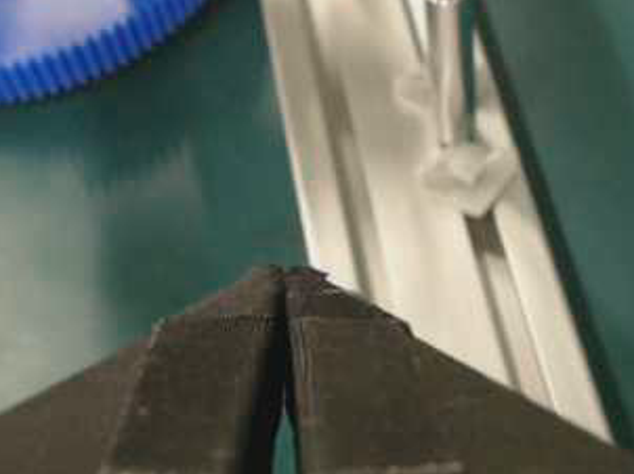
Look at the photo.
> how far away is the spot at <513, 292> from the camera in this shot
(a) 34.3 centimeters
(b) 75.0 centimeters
a
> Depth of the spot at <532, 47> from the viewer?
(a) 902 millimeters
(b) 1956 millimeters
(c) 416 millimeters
c
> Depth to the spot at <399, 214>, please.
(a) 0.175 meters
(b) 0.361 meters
b
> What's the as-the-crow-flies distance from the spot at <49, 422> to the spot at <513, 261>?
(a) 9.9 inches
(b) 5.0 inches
a
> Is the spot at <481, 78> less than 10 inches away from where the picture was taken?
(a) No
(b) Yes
a
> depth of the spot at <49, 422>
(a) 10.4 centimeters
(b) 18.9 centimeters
a
